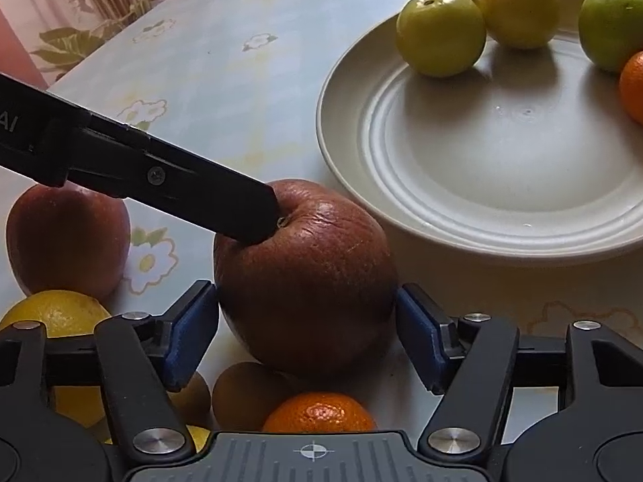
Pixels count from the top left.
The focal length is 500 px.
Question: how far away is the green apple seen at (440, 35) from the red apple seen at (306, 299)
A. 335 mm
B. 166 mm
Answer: B.

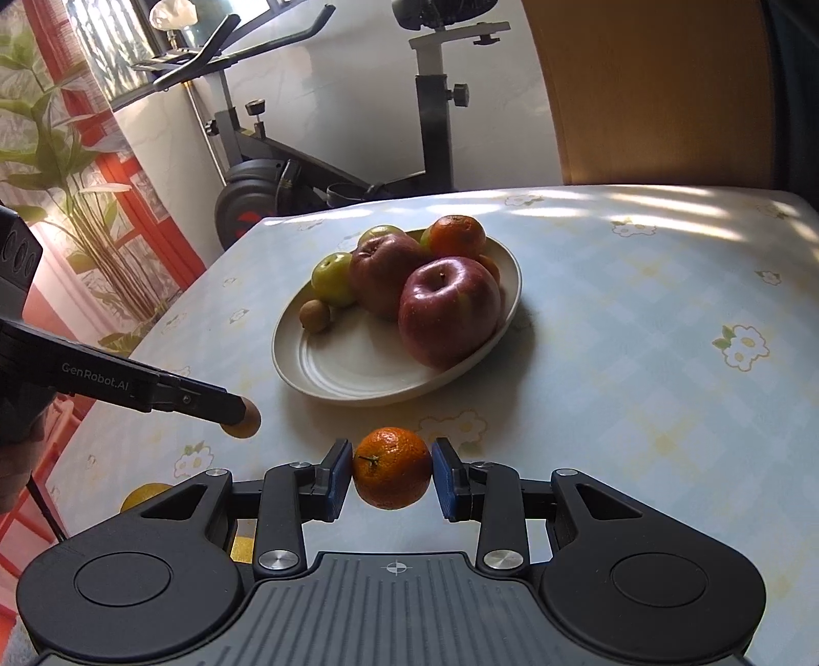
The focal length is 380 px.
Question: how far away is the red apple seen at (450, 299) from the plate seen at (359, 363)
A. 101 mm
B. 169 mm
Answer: A.

